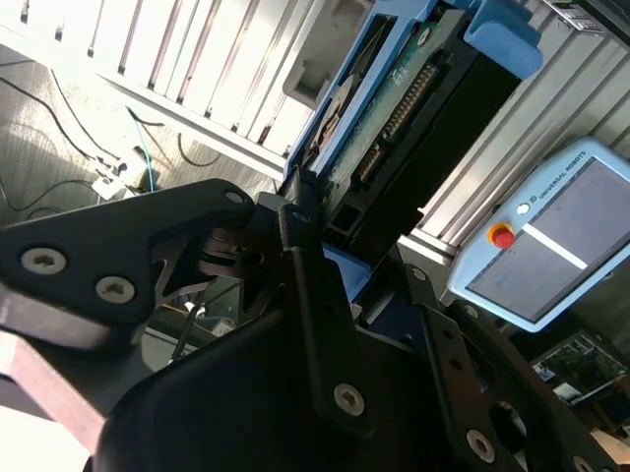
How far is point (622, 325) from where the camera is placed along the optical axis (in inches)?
72.62

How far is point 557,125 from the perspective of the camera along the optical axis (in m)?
0.54

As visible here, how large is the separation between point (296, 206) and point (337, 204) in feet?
0.04

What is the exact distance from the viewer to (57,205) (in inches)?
60.20

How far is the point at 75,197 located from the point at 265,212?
5.497 ft

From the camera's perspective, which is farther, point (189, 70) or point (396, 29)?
point (189, 70)

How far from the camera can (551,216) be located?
574 millimetres

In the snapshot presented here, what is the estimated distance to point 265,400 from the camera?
0.216 feet

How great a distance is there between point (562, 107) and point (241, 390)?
0.61 m

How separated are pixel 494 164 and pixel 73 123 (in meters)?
1.41

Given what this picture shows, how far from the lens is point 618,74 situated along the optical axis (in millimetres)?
502

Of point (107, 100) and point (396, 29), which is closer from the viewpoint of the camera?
point (396, 29)

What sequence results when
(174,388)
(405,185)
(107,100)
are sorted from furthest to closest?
(107,100) > (405,185) > (174,388)

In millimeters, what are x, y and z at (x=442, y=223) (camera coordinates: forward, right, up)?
(617, 204, 17)

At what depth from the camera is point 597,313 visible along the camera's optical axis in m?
1.80

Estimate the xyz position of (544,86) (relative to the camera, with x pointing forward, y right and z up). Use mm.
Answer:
(510, 306, 196)

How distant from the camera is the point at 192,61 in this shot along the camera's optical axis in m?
0.50
